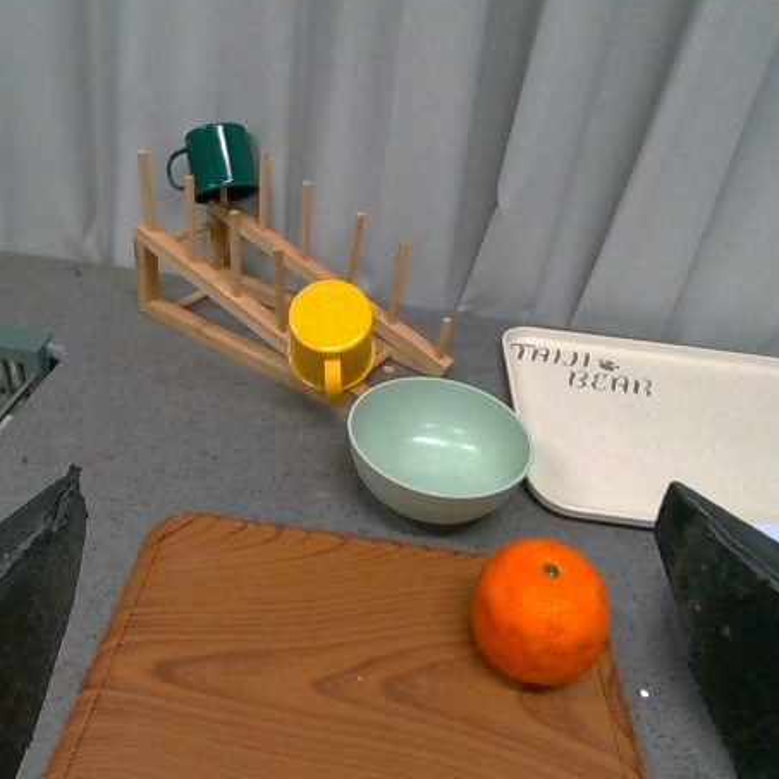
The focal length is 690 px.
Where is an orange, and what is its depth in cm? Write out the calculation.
Position in the image: (540, 597)
Edges: (539, 539), (539, 685)
Apparent size = 685 - 539 = 146 px
Physical size ≈ 7.8 cm
Depth = focal length * physical size / apparent size = 690 * 7.8 / 146 = 36.9 cm
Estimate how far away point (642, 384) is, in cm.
67.6
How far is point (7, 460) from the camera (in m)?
0.540
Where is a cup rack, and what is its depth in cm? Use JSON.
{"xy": [186, 262], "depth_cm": 67.5}
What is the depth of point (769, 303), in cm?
71.0
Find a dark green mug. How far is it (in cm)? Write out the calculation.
Position in the image: (217, 147)
Edges: (207, 123), (214, 195)
Apparent size = sqrt((214 - 207)^2 + (195 - 123)^2) = 72 px
Physical size ≈ 7.2 cm
Depth = focal length * physical size / apparent size = 690 * 7.2 / 72 = 69.0 cm
